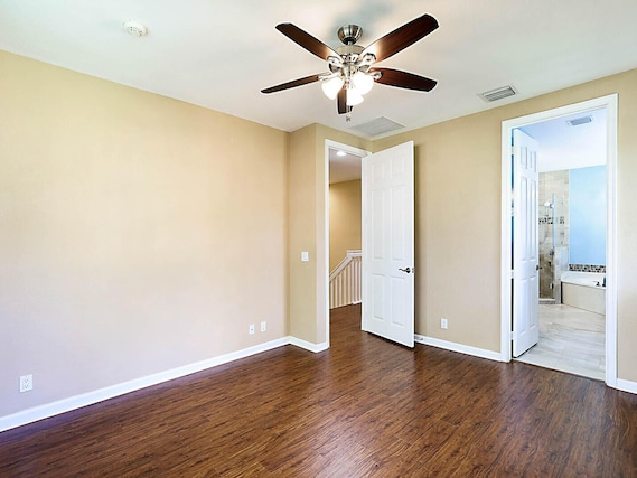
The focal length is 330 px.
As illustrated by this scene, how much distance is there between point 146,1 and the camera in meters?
1.92

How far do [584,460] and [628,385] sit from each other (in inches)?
52.2

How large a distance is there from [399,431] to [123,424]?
2044 mm

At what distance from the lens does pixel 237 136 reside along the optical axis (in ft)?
12.4

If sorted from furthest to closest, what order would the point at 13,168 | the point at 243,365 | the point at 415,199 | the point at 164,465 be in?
the point at 415,199, the point at 243,365, the point at 13,168, the point at 164,465

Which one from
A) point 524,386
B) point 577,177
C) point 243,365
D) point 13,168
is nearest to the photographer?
point 13,168

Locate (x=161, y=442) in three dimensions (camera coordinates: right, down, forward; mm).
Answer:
(-1075, 1399, 2240)

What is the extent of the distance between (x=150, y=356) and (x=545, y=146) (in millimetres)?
6019

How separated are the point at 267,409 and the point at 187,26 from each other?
2.86 metres

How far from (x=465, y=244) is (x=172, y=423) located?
11.2ft

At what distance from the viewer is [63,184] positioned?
264 centimetres

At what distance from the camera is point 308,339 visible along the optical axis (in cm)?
405

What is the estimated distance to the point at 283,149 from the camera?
4253 millimetres

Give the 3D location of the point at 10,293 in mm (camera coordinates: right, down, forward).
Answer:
(-2278, 406, 2414)

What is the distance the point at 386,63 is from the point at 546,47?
1.16 m

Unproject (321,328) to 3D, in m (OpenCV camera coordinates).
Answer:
(0.04, 1.10, 4.02)

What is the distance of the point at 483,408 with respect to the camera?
263cm

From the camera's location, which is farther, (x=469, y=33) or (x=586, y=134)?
(x=586, y=134)

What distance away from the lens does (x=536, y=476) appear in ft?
6.21

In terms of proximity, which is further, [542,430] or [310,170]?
[310,170]

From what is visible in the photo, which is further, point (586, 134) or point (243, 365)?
point (586, 134)

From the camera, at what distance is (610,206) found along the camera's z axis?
2905 mm

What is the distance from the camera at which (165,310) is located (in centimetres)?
319
